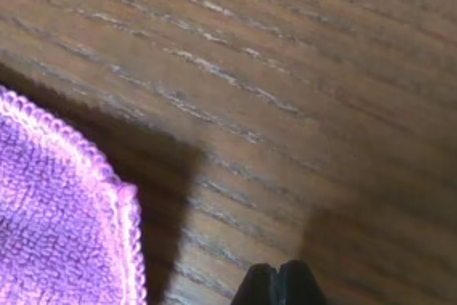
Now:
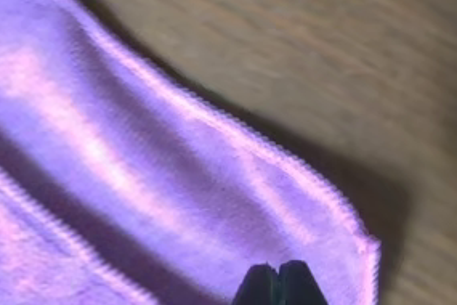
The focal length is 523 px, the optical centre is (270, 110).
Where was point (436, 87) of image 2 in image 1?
out of view
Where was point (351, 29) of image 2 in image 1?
out of view
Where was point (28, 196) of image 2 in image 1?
out of view
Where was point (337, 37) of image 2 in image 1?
out of view
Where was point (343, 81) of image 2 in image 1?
out of view
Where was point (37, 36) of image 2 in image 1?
out of view
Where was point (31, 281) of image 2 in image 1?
out of view
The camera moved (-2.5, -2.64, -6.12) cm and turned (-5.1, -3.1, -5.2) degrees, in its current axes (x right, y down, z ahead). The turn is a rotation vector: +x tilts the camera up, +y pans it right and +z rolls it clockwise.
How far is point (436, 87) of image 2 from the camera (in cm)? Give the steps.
In image 1: out of view, so can't triangulate
Depth ≈ 17.1 cm
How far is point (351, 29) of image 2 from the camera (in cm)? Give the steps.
In image 1: out of view, so can't triangulate
Depth ≈ 17.4 cm
